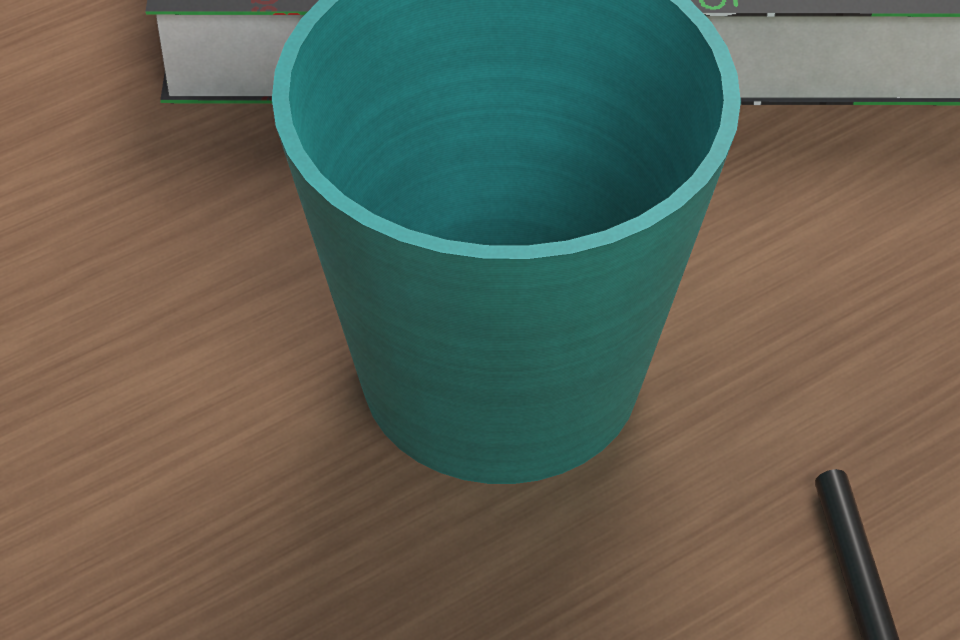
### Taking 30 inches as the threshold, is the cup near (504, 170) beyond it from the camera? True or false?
False

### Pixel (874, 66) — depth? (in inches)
17.9 inches

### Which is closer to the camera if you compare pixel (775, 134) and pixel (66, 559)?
Pixel (66, 559)

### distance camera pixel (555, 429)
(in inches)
14.7 inches

